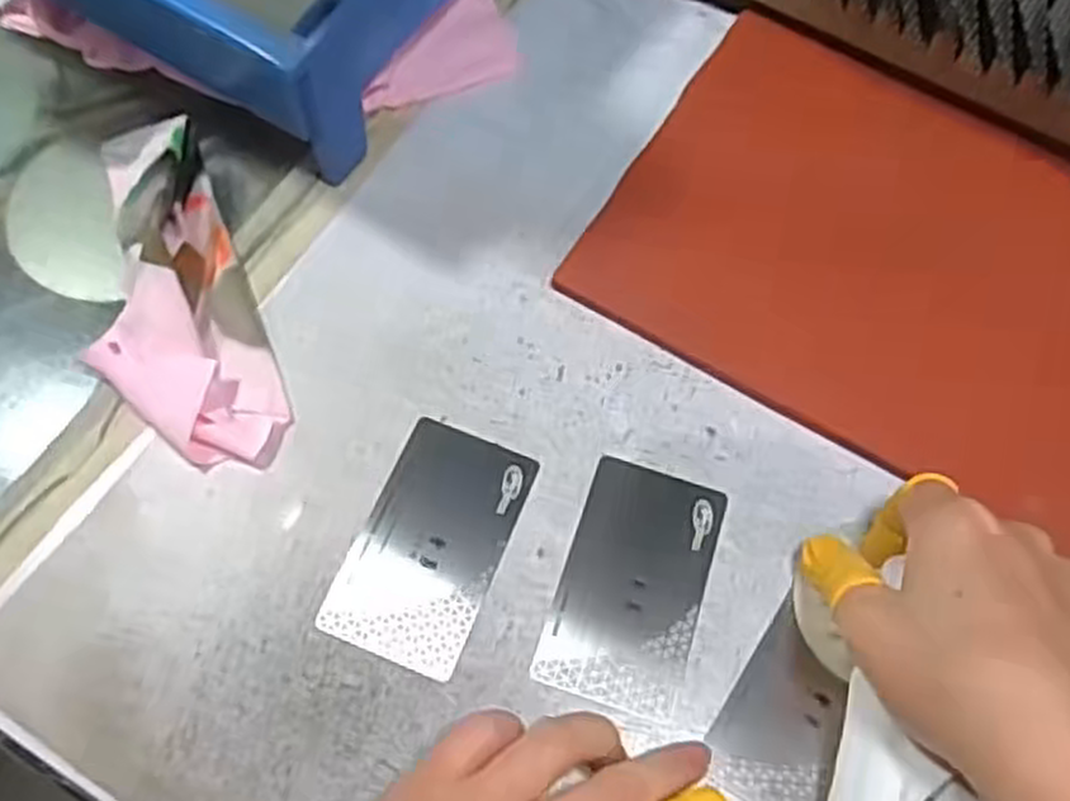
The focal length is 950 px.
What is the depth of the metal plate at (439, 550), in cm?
34.4
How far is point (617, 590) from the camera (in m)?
0.338
